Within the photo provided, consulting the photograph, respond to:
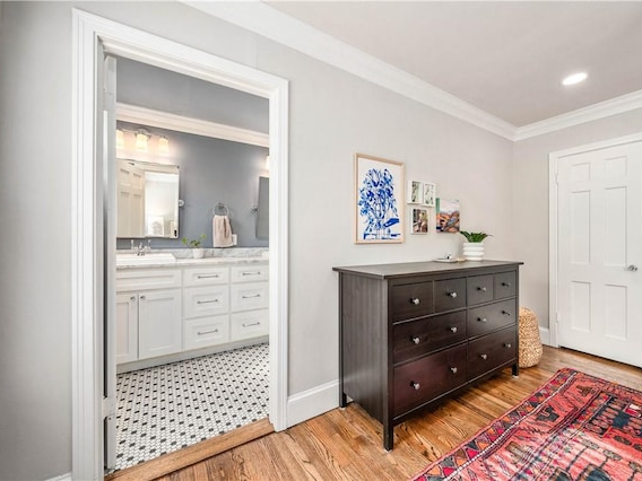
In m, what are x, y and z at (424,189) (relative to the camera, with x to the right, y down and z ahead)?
(0.90, -0.45, 2.55)

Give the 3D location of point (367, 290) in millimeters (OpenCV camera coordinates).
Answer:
(283, 298, 1771)

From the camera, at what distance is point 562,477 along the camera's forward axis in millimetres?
1386

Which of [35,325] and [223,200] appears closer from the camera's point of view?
[35,325]

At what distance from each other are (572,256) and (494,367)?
1.65m

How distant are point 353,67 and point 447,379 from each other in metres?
2.23

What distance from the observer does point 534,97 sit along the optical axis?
8.66ft

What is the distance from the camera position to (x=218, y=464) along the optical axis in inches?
61.2

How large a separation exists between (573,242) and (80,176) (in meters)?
3.97

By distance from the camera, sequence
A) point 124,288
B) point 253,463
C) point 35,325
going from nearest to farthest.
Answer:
point 35,325 → point 253,463 → point 124,288

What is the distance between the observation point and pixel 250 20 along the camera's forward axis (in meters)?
1.70

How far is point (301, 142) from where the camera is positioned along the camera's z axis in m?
1.91

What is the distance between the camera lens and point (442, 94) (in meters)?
2.60

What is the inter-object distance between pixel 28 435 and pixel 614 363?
165 inches

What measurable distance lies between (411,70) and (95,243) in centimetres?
235

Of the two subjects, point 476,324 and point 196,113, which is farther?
point 196,113

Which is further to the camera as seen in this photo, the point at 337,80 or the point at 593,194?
the point at 593,194

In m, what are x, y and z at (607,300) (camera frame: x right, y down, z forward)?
(2.73, 0.57, 2.75)

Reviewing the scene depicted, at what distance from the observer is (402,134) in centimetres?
242

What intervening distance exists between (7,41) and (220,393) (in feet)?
7.34

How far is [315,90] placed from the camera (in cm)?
198

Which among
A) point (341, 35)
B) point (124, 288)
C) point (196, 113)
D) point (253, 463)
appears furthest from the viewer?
point (196, 113)

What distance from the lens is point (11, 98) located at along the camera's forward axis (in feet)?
4.04
